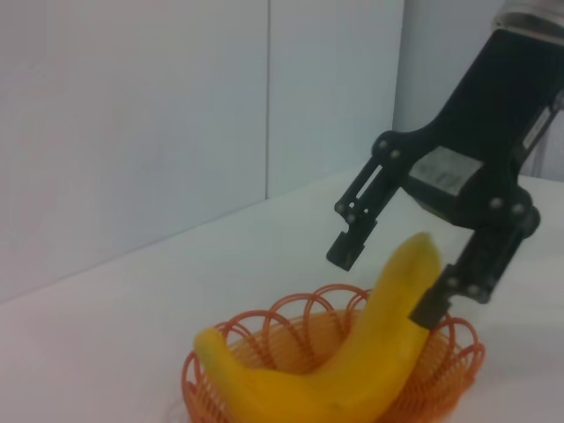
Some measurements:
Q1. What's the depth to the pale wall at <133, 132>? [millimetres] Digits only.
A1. 490

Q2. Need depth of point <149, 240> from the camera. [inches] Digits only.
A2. 21.2

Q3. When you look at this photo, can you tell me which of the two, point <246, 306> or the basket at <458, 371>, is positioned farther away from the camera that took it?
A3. point <246, 306>

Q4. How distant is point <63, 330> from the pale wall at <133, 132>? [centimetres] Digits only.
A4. 18.7

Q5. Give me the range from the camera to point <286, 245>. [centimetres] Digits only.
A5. 55.0

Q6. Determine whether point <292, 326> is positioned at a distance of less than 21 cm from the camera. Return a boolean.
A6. false

